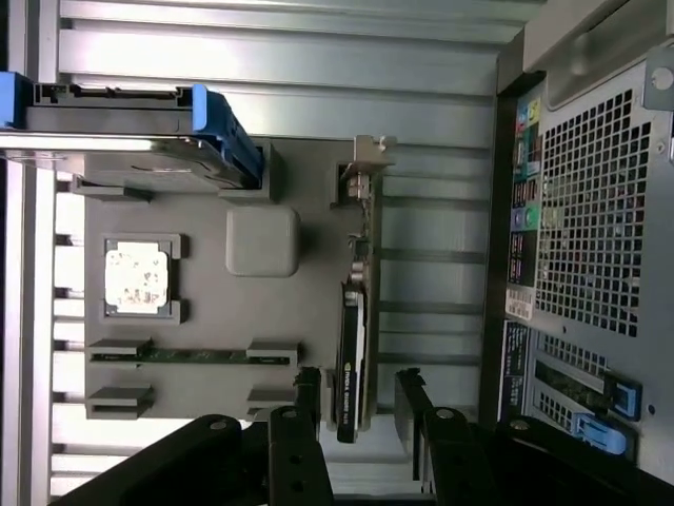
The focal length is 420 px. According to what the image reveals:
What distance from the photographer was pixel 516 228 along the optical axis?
291mm

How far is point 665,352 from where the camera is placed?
6.33 inches

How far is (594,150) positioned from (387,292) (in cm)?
16.4

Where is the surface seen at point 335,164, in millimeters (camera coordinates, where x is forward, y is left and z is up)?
(268, 0, 60)

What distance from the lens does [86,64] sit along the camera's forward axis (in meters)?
0.31

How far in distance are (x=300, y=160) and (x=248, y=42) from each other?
0.10 meters

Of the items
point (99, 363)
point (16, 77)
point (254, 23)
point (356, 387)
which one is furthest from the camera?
point (254, 23)

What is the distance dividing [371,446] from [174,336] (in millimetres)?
172

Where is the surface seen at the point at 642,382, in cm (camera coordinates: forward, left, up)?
(17.1, -12.8, -5.2)

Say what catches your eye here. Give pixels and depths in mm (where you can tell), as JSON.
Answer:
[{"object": "gpu", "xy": [352, 354], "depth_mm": 237}, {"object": "silver end bracket", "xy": [362, 169]}]

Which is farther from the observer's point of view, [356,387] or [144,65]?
[144,65]

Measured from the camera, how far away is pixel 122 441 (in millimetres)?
316

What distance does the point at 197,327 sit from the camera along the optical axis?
0.31m

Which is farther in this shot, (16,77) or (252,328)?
(252,328)

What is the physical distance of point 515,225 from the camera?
0.29 meters

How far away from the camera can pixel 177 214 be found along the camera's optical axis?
0.30 meters

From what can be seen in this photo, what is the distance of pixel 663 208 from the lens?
0.16m

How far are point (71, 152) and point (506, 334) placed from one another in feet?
0.94
